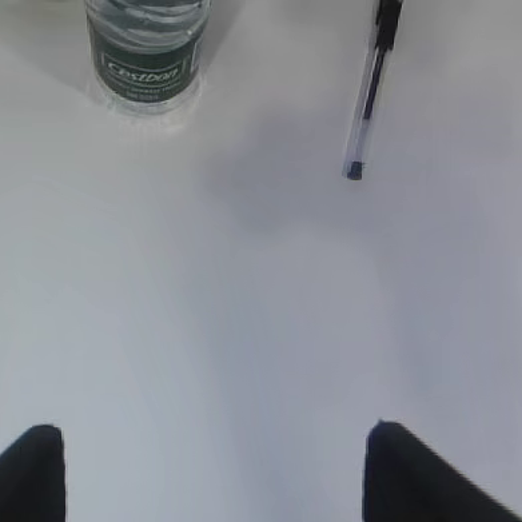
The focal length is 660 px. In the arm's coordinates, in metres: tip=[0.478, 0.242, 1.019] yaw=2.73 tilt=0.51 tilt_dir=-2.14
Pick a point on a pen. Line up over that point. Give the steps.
Pen: at (358, 126)
Where the gripper would land: (170, 415)
Offset right in the image ≈ 0.109 m
Offset up in the image ≈ 0.170 m
Image right, in the arm's axes = (cos(yaw), sin(yaw)) = (cos(2.73), sin(2.73)) = (-0.916, 0.400)
Image up, in the arm's axes = (-sin(yaw), cos(yaw)) = (-0.400, -0.916)
Move = offset right · image right + offset up · image up = 0.109 · (-0.916, 0.400) + 0.170 · (-0.400, -0.916) = (-0.168, -0.112) m
New position = tip + move = (0.478, 0.242) + (-0.168, -0.112) = (0.310, 0.130) m
Distance to move = √((-0.168)² + (-0.112)²) = 0.202 m
Already lined up (within 0.02 m)? 0.202 ≥ 0.02, so no
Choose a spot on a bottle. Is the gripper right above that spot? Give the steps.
Bottle: at (144, 40)
Where the gripper would land: (170, 415)
Offset right in the image ≈ -0.017 m
Offset up in the image ≈ 0.169 m
Image right, in the arm's axes = (cos(yaw), sin(yaw)) = (cos(2.73), sin(2.73)) = (-0.916, 0.400)
Image up, in the arm's axes = (-sin(yaw), cos(yaw)) = (-0.400, -0.916)
Move = offset right · image right + offset up · image up = -0.017 · (-0.916, 0.400) + 0.169 · (-0.400, -0.916) = (-0.052, -0.162) m
New position = tip + move = (0.478, 0.242) + (-0.052, -0.162) = (0.426, 0.080) m
Distance to move = √((-0.052)² + (-0.162)²) = 0.170 m
Lined up (within 0.02 m)? 0.170 ≥ 0.02, so no
